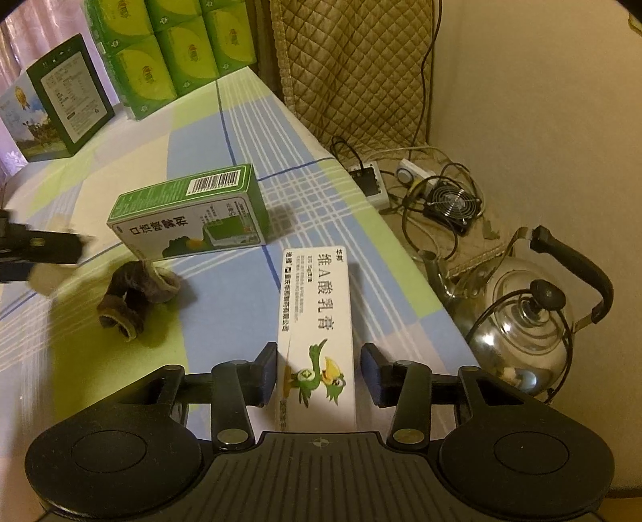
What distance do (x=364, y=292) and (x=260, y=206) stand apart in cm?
9.6

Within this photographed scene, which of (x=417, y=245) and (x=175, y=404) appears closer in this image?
(x=175, y=404)

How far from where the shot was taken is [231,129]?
321 millimetres

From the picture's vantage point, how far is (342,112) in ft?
2.097

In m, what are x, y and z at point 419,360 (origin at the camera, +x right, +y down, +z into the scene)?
(0.061, 0.052, 0.173)

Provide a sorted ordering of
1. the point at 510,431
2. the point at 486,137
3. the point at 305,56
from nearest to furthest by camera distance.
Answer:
the point at 510,431
the point at 305,56
the point at 486,137

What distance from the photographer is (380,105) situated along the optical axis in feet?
2.141

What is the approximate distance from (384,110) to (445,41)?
257 mm

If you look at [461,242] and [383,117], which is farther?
[383,117]

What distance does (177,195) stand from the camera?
0.186 m

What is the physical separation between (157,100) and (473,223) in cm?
68.0

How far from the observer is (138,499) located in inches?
1.31

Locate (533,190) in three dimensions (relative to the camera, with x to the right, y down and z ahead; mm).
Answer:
(466, -187, 514)

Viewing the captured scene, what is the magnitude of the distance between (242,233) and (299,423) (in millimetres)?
142

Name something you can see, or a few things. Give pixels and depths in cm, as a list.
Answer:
- white box (317, 321): 13.9 cm
- brown scrunchie (136, 293): 18.0 cm

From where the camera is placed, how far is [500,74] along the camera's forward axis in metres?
0.441

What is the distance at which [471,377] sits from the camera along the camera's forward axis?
0.256 feet

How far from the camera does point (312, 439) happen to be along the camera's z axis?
57 millimetres
